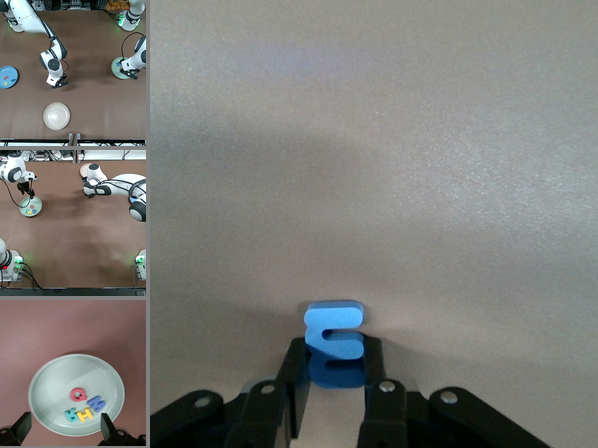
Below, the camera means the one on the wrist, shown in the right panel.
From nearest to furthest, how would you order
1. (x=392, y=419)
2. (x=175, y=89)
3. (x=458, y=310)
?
(x=392, y=419)
(x=175, y=89)
(x=458, y=310)

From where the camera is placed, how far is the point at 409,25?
140mm

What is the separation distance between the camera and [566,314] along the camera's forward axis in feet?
0.529

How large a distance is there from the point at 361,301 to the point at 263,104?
0.089 meters

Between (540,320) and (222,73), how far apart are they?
168 mm

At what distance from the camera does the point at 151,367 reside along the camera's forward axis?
0.151m

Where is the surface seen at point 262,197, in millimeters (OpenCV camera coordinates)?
(-45, -11, 144)

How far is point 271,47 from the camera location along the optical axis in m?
0.137

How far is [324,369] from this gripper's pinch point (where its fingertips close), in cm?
2.0

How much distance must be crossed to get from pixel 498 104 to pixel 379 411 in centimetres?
12.0

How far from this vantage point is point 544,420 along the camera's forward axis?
0.168 metres

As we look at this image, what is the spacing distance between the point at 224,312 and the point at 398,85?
0.118 m

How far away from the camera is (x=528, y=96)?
14.7 cm

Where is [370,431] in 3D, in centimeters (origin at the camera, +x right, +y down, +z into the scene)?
(-0.1, 5.1, 8.8)

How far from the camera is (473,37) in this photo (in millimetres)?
142

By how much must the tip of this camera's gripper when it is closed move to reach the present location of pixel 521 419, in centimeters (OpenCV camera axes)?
(8.5, 3.0, 0.4)

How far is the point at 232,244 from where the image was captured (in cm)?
14.6

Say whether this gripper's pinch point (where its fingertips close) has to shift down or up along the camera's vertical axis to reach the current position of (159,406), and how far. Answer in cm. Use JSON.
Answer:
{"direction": "down", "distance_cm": 2.0}

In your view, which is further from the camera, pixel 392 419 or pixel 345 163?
pixel 345 163

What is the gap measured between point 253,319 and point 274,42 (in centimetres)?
11.2

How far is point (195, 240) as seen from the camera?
14.5cm

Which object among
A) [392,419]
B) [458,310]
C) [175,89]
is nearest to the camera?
[392,419]

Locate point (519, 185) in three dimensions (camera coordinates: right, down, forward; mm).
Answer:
(60, -16, 151)

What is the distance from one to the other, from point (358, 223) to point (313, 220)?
0.061 feet

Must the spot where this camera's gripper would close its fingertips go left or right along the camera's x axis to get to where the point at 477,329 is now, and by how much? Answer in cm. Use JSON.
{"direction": "right", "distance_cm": 6.2}

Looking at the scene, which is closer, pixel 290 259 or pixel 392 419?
pixel 392 419

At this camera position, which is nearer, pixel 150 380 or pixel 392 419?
pixel 392 419
